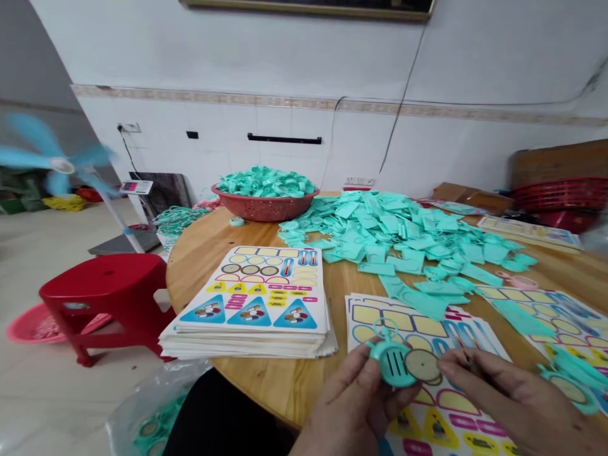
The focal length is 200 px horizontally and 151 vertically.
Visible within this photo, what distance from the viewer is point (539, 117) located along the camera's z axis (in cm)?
133.7

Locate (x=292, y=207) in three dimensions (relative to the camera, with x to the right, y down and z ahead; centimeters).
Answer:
(-3.6, -8.9, 67.6)

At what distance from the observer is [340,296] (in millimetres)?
377

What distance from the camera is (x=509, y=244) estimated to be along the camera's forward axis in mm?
620

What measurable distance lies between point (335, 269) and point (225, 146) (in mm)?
1639

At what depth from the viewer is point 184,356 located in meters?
0.256

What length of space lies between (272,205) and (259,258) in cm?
26.5

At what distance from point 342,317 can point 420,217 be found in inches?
20.62

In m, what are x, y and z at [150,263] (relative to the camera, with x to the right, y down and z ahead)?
(-0.603, 0.186, 0.803)

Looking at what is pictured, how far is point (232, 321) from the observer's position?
281 mm

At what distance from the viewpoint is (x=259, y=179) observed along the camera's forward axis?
67.7cm

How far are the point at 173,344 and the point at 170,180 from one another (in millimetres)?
1888

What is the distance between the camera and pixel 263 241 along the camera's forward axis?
1.917ft

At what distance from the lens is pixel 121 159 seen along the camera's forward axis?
5.233 ft

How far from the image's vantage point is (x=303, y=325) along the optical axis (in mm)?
278

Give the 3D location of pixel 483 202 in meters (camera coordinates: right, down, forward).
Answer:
(1.191, -0.224, 1.277)

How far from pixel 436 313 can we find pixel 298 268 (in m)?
0.270

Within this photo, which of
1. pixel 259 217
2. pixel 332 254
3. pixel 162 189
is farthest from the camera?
pixel 162 189

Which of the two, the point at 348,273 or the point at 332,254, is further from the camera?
the point at 332,254

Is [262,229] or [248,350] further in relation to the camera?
[262,229]

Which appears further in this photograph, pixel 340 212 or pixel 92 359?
pixel 92 359

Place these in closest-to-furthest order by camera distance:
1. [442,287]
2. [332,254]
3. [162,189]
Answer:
1. [442,287]
2. [332,254]
3. [162,189]

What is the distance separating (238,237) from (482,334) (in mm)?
599
